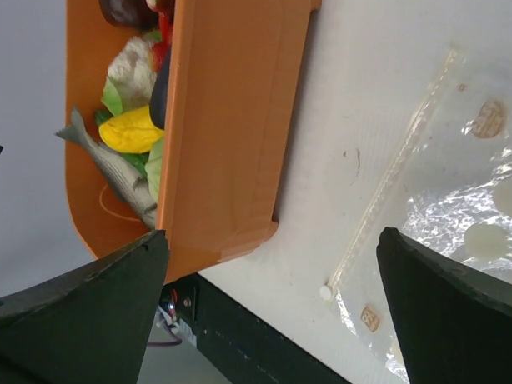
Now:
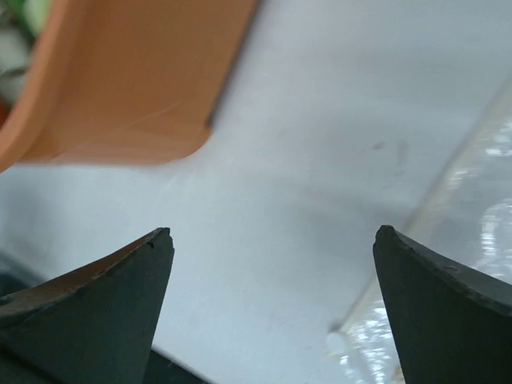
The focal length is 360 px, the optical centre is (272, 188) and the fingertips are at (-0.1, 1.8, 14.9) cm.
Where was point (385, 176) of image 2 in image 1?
[349, 177]
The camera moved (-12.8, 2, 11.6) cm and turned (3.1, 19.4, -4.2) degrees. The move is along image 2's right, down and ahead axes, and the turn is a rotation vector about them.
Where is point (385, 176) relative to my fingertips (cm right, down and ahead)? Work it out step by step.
In image 1: (349, 177)
Lens distortion: small
Corrected for the turn = (349, 177) rotated by (-3.1, -19.4, 4.2) degrees = (226, 198)
Parallax in x = 226 - 385 = -159 px
Pixels from centre = 226 - 272 = -46 px
Depth = (focal length * move right - pixels from centre * move ahead) / parallax = (360 * (-12.8) - (-46) * 11.6) / (-159) = (-4608 - (-533.6)) / (-159) = -4074.4 / (-159) = 25.6 cm
Right of the camera = (x - centre x) * depth / focal length = (385 - 272) * 25.6 / 360 = 8.0 cm
Down from the camera = (y - centre y) * depth / focal length = (176 - 188) * 25.6 / 360 = -0.9 cm
From the fingertips = (right, down, depth) - fingertips = (8.0, -0.9, 25.6) - (-0.1, 1.8, 14.9) = (8.1, -2.7, 10.7) cm
Would the fingertips close on that exact spot? no
